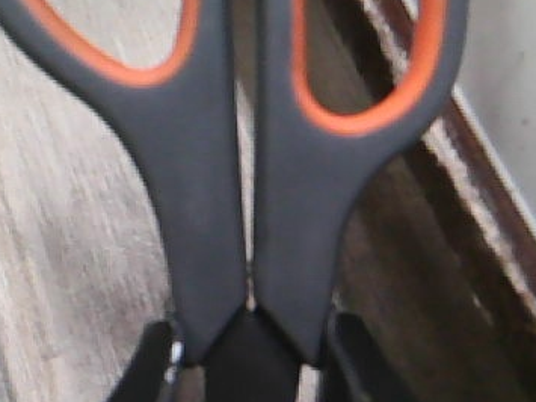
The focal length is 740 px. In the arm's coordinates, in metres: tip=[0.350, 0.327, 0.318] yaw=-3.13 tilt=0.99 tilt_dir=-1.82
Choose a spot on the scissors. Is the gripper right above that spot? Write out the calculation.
Scissors: pixel (252, 321)
Where the gripper would land: (244, 374)
Offset right in the picture ≈ -0.005 m
Offset up in the picture ≈ 0.002 m
Picture right, in the arm's axes = (cos(yaw), sin(yaw)) = (cos(-3.13), sin(-3.13)) = (-1.000, -0.012)
Picture up, in the arm's axes = (-sin(yaw), cos(yaw)) = (0.012, -1.000)
Move = offset right × picture right + offset up × picture up = -0.005 × (-1.000, -0.012) + 0.002 × (0.012, -1.000) = (0.005, -0.002) m
Goal = tip + move = (0.350, 0.327) + (0.005, -0.002) = (0.355, 0.325) m
Distance to move = √(0.005² + (-0.002)²) = 0.005 m
Lined up (within 0.02 m)? 0.005 < 0.02, so yes
